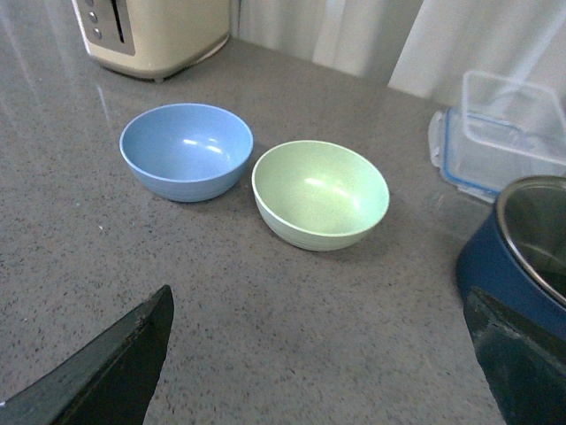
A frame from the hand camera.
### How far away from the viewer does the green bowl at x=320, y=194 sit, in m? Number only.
0.398

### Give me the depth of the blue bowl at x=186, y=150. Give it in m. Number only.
0.412

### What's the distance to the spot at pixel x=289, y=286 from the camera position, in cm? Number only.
32.1

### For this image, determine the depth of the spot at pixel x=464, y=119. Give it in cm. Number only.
43.0

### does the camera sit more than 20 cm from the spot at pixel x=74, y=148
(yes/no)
Yes

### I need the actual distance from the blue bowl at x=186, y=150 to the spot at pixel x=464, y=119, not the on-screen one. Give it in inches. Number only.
13.4

